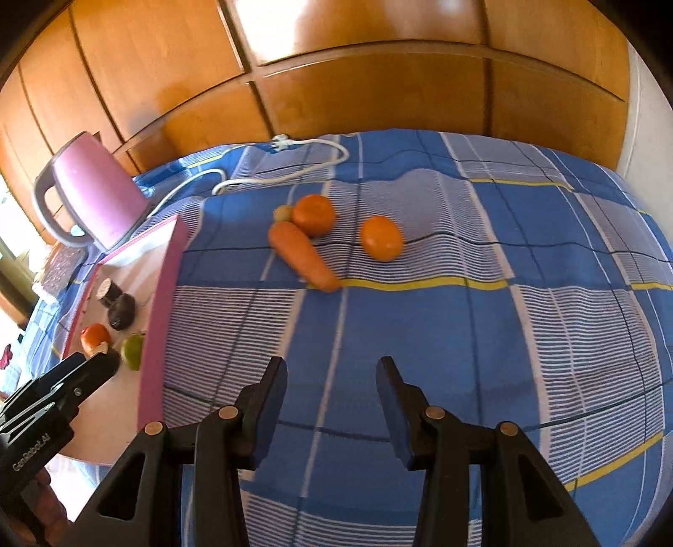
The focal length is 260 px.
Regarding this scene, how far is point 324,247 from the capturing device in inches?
9.09

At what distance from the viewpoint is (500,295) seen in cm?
16.1

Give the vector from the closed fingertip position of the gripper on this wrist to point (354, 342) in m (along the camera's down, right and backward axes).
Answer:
(-0.004, 0.015, -0.039)

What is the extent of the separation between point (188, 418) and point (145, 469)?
12.9 cm

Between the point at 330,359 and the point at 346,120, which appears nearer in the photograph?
the point at 330,359

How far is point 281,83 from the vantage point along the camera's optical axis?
0.320m

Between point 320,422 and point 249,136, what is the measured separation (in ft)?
1.582

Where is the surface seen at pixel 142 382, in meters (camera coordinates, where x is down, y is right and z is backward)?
(0.066, -0.140, -0.147)

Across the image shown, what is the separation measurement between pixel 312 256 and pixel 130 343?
0.174m

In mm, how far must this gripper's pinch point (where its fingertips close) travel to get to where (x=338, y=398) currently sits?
32

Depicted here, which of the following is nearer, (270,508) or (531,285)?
(270,508)

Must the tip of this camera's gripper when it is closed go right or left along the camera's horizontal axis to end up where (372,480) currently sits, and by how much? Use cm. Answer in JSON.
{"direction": "right", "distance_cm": 2.2}

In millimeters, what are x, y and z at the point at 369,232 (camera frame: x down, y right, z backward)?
(-47, 30, -197)

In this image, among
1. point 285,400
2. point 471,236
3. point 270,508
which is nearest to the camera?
point 270,508

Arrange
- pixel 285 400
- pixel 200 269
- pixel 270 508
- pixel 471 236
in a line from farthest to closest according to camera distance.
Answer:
1. pixel 200 269
2. pixel 471 236
3. pixel 285 400
4. pixel 270 508

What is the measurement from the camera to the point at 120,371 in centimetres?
18.8

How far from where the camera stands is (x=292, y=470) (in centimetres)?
12.2

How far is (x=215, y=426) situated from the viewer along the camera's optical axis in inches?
2.59

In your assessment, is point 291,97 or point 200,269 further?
point 291,97

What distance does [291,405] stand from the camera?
5.89 inches

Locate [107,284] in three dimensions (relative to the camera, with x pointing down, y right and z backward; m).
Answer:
(-0.012, -0.286, -0.241)

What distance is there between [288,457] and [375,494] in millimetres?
55

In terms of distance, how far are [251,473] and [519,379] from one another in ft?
0.570

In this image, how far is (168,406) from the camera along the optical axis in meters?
0.160

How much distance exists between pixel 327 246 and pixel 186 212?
23.0 cm

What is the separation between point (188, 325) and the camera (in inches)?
8.22

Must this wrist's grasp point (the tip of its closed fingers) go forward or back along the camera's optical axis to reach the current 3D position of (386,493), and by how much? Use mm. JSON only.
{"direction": "back", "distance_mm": 25}
